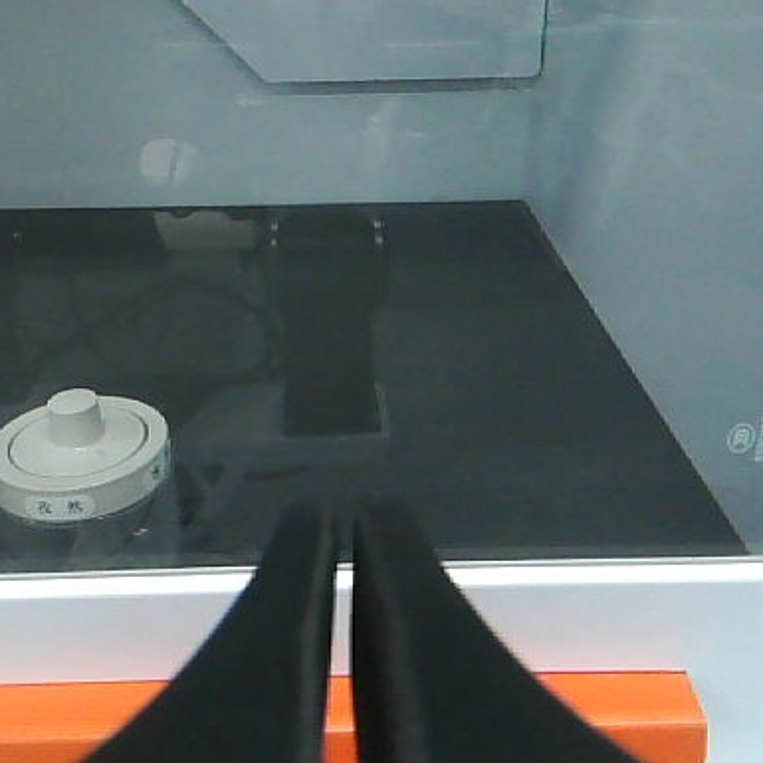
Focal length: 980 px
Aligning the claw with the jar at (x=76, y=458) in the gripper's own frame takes 11.9 cm to the left and 13.9 cm down.
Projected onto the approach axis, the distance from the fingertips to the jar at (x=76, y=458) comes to 28.7 cm.
